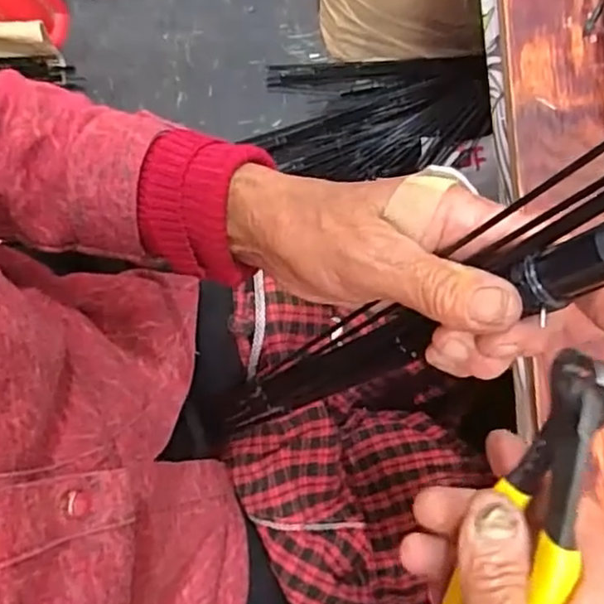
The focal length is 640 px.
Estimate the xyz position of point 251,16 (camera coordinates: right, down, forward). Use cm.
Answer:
(-10.0, -56.6, 122.9)

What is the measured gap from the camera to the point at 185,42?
1228 millimetres

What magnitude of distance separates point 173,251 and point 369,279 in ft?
0.357

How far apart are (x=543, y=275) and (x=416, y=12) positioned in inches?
36.14

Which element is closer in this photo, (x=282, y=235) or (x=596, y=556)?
(x=596, y=556)

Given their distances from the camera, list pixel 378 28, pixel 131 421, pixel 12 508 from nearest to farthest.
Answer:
pixel 12 508 → pixel 131 421 → pixel 378 28

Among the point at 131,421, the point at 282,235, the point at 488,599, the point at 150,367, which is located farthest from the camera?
the point at 150,367

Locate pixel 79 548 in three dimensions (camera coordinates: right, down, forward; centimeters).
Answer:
(-8.9, 9.9, 27.4)

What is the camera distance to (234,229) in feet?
0.934

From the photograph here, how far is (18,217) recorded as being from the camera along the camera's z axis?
1.065 feet

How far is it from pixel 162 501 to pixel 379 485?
0.248 metres

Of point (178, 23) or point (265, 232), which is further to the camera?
point (178, 23)

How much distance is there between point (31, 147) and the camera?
0.306m

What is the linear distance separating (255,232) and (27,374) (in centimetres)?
10.6

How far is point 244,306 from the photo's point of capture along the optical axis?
0.512 metres

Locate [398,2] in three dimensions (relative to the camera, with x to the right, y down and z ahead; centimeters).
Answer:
(15.9, -49.5, 101.0)

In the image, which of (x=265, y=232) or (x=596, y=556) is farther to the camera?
(x=265, y=232)

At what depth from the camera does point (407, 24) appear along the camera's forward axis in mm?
1042

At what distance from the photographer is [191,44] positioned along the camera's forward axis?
122.6 centimetres

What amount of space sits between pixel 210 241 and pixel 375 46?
974 mm

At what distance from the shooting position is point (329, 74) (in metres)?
1.179

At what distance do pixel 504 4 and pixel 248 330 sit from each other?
0.299 meters

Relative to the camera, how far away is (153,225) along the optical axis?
299 millimetres
